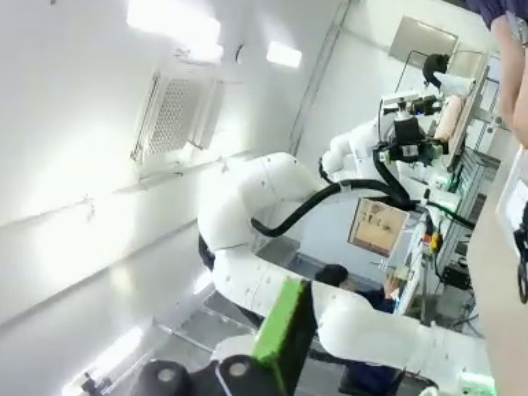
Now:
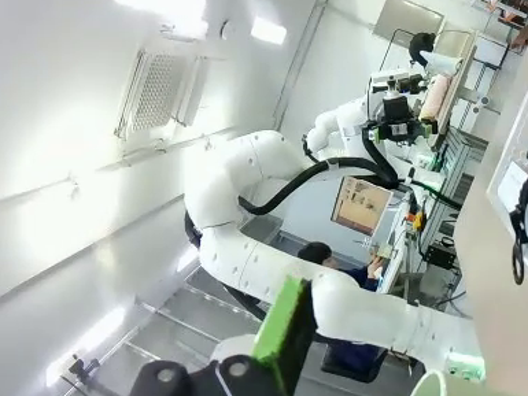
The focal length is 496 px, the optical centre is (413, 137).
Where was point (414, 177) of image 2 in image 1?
[430, 198]
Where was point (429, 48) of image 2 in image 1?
[443, 69]
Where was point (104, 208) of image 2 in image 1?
[121, 231]
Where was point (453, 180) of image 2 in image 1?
[468, 200]
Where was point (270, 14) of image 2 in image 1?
[285, 38]
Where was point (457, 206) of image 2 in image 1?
[472, 226]
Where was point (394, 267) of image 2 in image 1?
[410, 289]
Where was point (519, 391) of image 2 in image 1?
out of view
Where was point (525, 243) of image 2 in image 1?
out of view
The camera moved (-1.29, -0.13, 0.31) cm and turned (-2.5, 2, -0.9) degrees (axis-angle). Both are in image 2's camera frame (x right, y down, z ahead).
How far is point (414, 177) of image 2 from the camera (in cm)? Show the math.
Same point in image 1: (430, 198)
Lens distortion: small
With the camera's turn undone = (430, 198) rotated by (2.5, -2, 0.9) degrees = (412, 176)
Parallax in x = 412 − 414 = -2 px, too small to triangulate
Depth ≈ 240.0 cm
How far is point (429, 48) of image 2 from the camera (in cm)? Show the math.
Same point in image 1: (443, 69)
Lens distortion: small
With the camera's turn undone = (443, 69) rotated by (2.5, -2, 0.9) degrees = (427, 47)
Parallax in x = 427 − 429 = -2 px, too small to triangulate
Depth ≈ 249.1 cm
